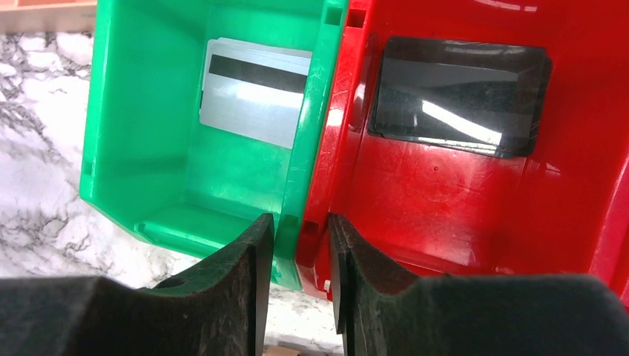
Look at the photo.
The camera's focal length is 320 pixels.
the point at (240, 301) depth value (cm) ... 8
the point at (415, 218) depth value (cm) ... 21
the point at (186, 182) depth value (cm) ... 24
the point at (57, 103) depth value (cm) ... 26
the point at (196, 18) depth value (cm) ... 21
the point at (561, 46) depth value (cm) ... 17
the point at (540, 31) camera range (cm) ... 17
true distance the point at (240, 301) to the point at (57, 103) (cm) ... 28
